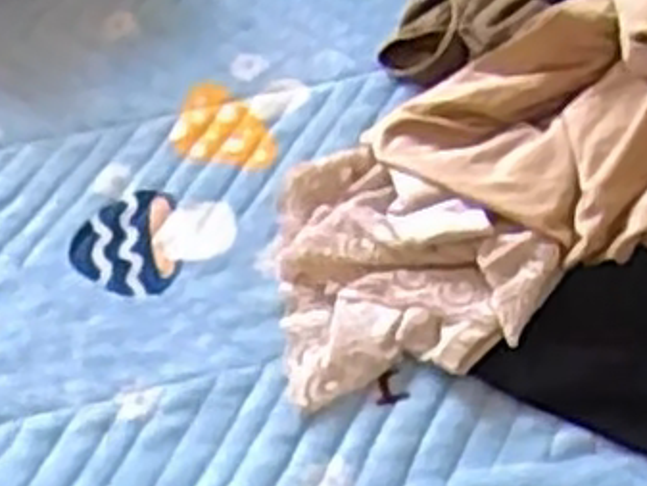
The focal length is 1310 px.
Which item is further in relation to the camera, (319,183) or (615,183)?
(319,183)

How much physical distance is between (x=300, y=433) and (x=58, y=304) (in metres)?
0.15

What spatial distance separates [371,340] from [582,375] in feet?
0.33

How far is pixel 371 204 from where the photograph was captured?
0.65 metres

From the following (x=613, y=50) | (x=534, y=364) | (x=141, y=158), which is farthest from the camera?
(x=141, y=158)

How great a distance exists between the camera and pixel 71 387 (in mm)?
633

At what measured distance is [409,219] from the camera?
2.081ft

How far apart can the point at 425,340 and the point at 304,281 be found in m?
0.07

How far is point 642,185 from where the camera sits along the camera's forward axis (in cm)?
60.2

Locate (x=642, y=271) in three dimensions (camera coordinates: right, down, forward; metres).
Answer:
(0.148, 0.013, 0.598)

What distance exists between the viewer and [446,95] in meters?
0.69

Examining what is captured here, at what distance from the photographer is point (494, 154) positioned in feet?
2.13

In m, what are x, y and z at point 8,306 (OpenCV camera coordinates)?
(-0.154, 0.032, 0.674)

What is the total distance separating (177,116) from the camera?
0.75 metres

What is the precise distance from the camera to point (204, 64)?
775mm

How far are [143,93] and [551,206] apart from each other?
0.27 meters

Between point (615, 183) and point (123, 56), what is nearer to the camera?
point (615, 183)

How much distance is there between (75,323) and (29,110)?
17.1cm

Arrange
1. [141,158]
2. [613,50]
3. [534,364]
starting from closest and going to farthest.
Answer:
[534,364]
[613,50]
[141,158]

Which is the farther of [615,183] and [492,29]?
[492,29]

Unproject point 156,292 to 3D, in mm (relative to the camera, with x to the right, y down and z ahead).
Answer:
(-83, 25, 673)

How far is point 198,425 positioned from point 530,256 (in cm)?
17.0

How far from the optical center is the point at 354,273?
638mm
